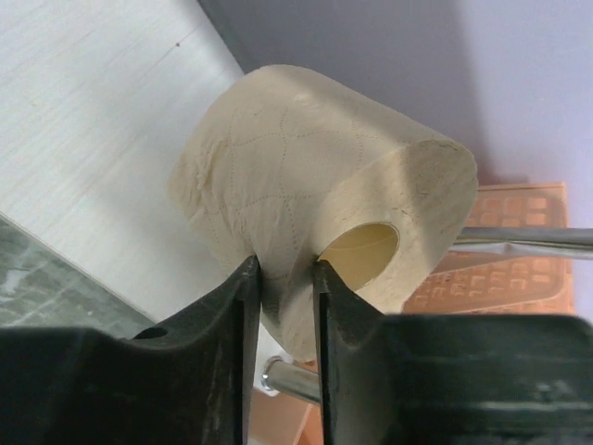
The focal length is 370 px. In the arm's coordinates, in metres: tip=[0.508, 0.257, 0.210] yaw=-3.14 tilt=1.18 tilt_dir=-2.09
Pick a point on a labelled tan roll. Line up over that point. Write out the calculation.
Labelled tan roll: at (297, 171)
Spot straight below the gripper: (137, 251)
Gap right in the picture ≈ -0.020 m (measured parallel to the ground, though from here the point appears right of the landing spot)
Gap up in the picture ≈ 0.032 m
Picture right, in the arm's axes = (cos(yaw), sin(yaw)) = (cos(-3.14), sin(-3.14)) = (-1.000, -0.002)
Picture up, in the arm's axes = (-sin(yaw), cos(yaw)) = (0.002, -1.000)
Move = gap right × picture right + gap up × picture up = -0.020 × (-1.000, -0.002) + 0.032 × (0.002, -1.000) = (0.020, -0.032) m
New position = tip + move = (0.508, 0.257) + (0.020, -0.032) = (0.528, 0.225) m
Length of the move = √(0.020² + (-0.032)²) = 0.038 m
Lined up before moving (within 0.02 m)? 0.038 ≥ 0.02, so no
